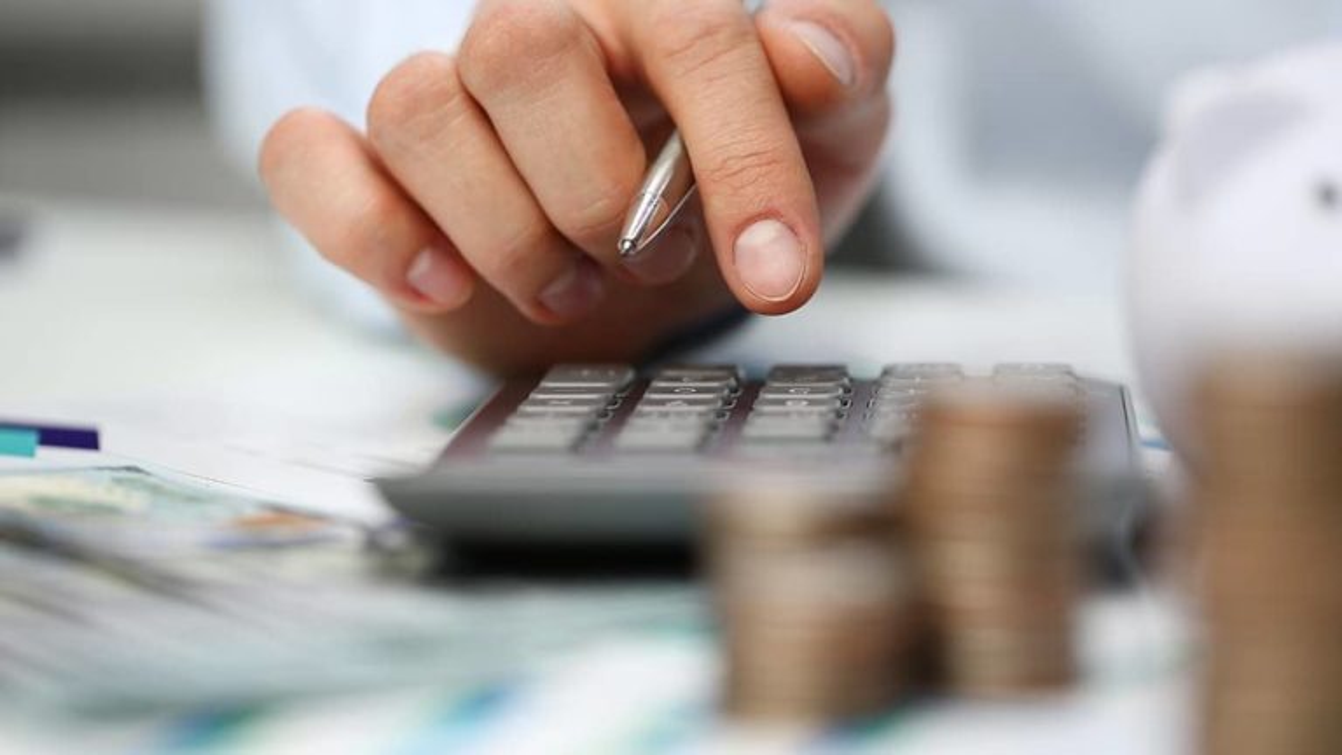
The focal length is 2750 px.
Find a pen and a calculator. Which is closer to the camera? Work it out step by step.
Pen: at (659, 198), depth ~ 48.3 cm
Calculator: at (710, 448), depth ~ 41.6 cm
Compare the depths: 41.6 < 48.3
Closer: calculator
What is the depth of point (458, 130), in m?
0.514
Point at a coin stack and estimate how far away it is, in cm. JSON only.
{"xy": [1000, 533], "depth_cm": 33.2}
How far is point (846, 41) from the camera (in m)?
0.516
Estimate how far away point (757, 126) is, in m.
0.483
